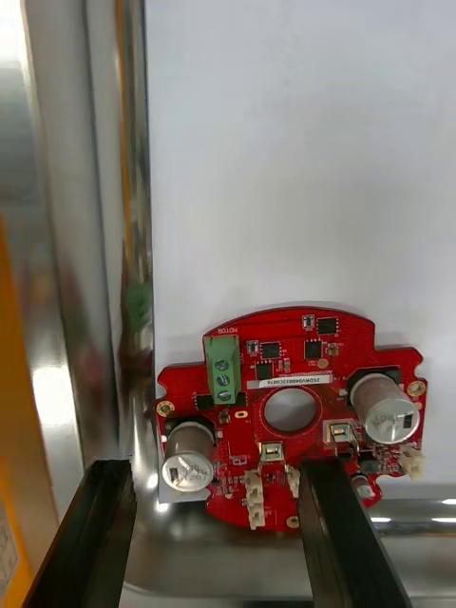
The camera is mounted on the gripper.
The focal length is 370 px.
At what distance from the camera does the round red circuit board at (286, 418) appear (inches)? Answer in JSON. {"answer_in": 5}
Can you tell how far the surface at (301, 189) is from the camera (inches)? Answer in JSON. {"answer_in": 4}
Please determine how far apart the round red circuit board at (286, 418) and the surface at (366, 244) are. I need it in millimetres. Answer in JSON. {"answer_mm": 65}
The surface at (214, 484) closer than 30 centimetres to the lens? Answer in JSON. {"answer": true}
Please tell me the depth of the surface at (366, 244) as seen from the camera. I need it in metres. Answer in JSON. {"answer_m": 0.11}
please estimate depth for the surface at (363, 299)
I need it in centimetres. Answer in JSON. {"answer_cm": 12}
